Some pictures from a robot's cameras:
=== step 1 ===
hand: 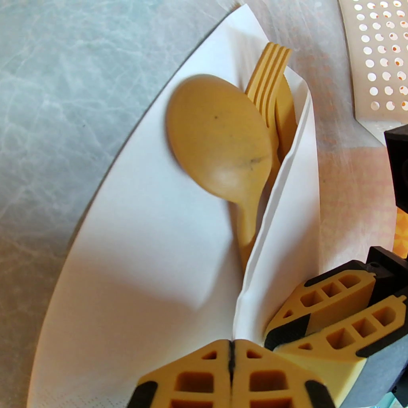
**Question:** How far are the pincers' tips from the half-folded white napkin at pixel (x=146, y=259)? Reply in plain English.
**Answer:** Straight-line range from the fingertips to the half-folded white napkin at pixel (x=146, y=259): 1.5 inches.

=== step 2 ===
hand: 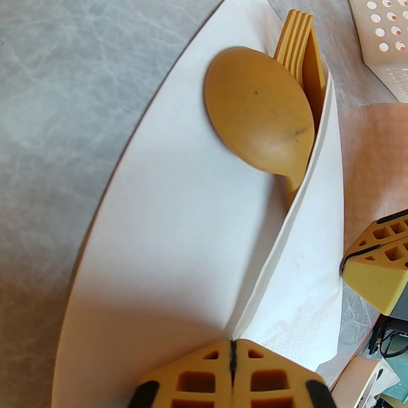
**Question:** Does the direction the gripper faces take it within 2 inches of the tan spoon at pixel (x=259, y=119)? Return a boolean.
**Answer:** False

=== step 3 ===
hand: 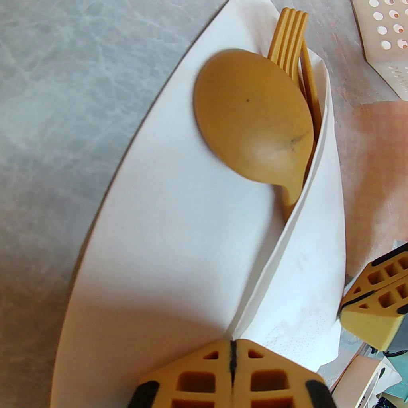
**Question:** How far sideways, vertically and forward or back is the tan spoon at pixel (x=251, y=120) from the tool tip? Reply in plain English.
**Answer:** The end effector reaches the tan spoon at pixel (x=251, y=120) with its fingertips after moving 0.5 inches right, 2.9 inches up and 0.5 inches forward.

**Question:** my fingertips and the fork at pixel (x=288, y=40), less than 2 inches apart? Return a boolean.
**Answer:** False

